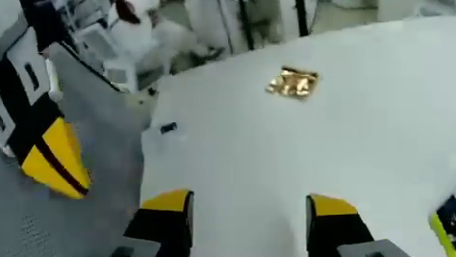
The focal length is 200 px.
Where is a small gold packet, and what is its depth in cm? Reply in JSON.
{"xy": [291, 84], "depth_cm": 28.3}
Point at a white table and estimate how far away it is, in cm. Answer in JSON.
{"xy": [378, 120], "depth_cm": 19.6}
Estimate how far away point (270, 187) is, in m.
0.167
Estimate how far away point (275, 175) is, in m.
0.176
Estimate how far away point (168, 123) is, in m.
0.267
